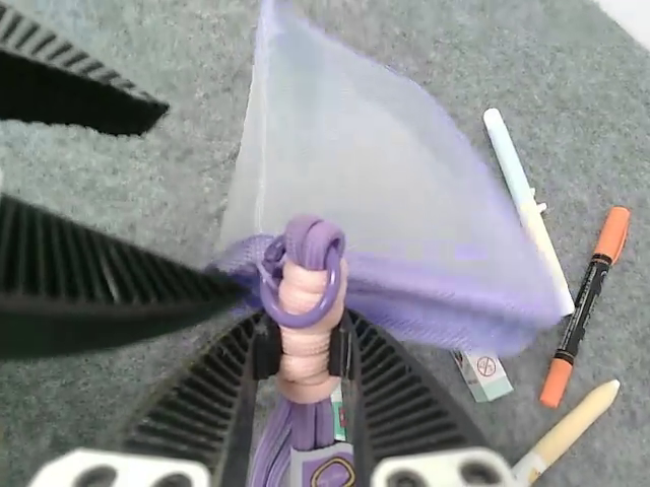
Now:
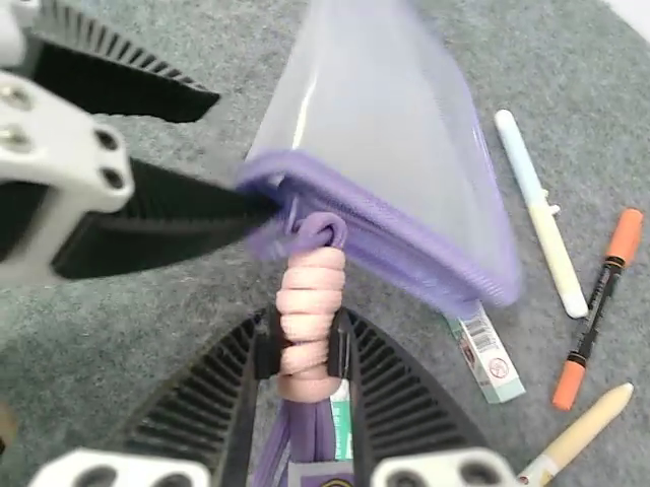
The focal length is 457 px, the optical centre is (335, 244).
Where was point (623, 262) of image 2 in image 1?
[610, 259]
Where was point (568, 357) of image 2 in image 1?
[555, 355]
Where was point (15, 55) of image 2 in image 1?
out of view
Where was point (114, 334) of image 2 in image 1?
hidden
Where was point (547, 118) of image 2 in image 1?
[536, 116]
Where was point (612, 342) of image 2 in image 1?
[600, 339]
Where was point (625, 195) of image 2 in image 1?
[612, 192]
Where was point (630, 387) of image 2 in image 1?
[616, 383]
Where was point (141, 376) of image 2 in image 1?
[128, 380]
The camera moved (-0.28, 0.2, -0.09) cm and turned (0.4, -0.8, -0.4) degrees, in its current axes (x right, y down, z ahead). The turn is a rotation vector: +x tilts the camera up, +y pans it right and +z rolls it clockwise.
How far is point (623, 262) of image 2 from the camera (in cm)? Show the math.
Match in image 1: (610, 259)
Lens distortion: small
Without the rotation = (610, 259) rotated by (-0.4, 0.8, 0.4) degrees = (619, 264)
Disparity in x = 619 - 623 = -4 px, too small to triangulate
Depth ≈ 27.8 cm
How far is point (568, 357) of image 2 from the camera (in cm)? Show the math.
Match in image 1: (555, 355)
Lens distortion: small
Without the rotation = (555, 355) rotated by (-0.4, 0.8, 0.4) degrees = (563, 361)
Disparity in x = 563 - 568 = -5 px, too small to triangulate
Depth ≈ 25.6 cm
